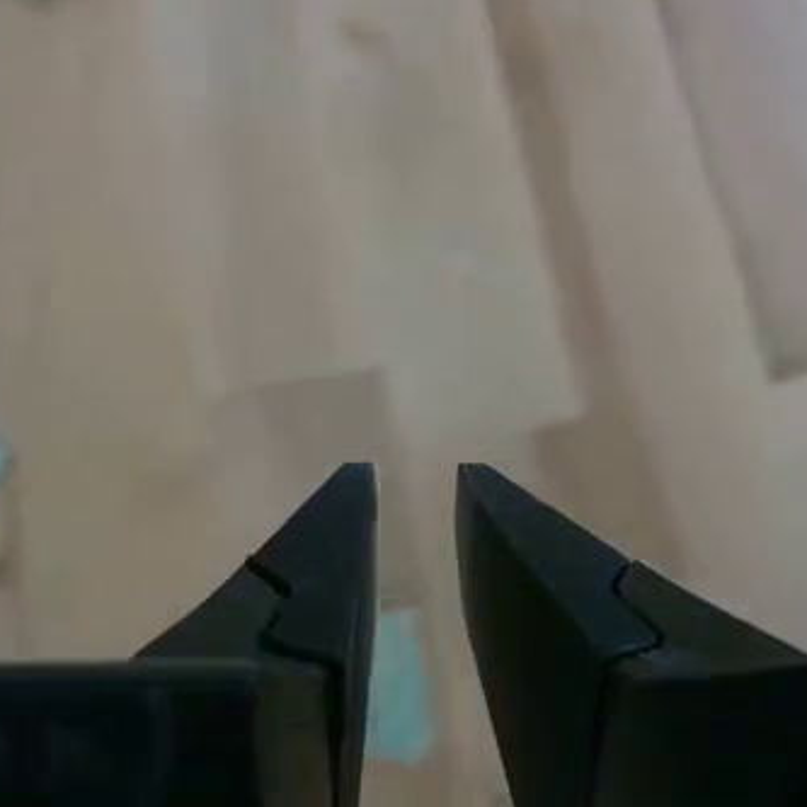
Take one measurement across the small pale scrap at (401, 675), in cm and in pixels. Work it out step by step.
True size ≈ 3.1 cm
Edges: (401, 609), (401, 762)
Size in pixels = 762 - 609 = 153 px
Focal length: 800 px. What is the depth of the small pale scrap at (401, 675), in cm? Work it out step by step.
Distance = focal length × true size / size in pixels = 800 × 3.1 / 153 = 16.2 cm
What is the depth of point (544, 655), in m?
0.078
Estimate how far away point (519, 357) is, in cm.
18.2
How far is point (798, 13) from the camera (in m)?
0.199
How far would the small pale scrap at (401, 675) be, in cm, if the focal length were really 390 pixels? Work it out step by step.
Distance = focal length × true size / size in pixels = 390 × 3.1 / 153 = 7.9 cm
